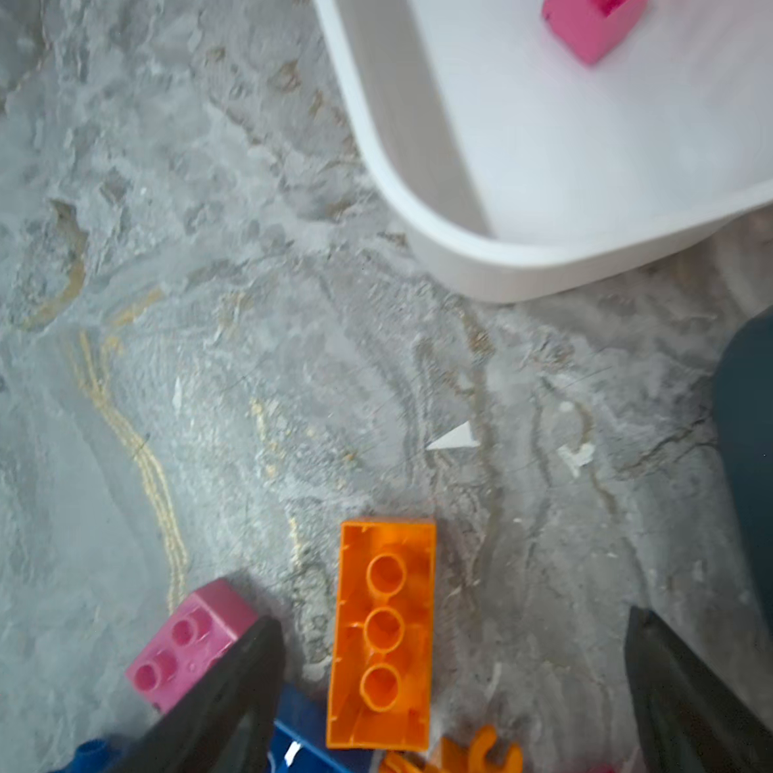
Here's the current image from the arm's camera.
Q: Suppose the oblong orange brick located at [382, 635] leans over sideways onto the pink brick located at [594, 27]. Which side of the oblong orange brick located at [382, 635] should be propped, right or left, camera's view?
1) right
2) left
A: 1
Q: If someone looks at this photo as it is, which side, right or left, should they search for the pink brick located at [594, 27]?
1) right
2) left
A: 1
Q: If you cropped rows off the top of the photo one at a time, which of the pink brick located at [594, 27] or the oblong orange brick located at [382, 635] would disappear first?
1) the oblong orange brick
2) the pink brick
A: 2
